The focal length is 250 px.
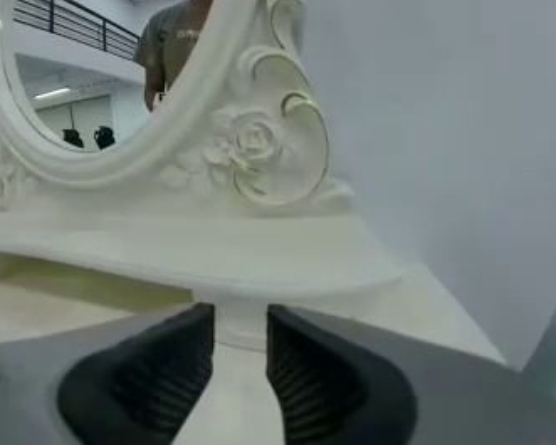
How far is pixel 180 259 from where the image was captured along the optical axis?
0.228 meters

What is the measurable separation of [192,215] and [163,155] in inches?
3.50

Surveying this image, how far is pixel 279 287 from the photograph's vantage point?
19.7 centimetres

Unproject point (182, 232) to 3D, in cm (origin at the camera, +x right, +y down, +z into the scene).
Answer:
(-11.2, 1.4, 28.7)

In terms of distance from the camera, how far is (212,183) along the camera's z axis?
0.310 metres

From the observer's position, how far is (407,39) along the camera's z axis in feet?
0.855

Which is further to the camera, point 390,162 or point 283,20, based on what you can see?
point 390,162

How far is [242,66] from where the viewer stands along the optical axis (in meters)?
0.249

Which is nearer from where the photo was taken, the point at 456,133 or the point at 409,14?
the point at 409,14

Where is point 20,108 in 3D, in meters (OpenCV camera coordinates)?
(-0.448, -0.183, 0.279)

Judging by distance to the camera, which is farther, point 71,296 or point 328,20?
point 71,296

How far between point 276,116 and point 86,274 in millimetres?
365

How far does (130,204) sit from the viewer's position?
321 mm

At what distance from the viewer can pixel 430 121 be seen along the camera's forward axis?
0.301m

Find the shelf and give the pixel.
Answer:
(173,249)

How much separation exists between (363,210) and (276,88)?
0.645 feet

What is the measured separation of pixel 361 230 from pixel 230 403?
211mm

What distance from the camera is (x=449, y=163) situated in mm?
323
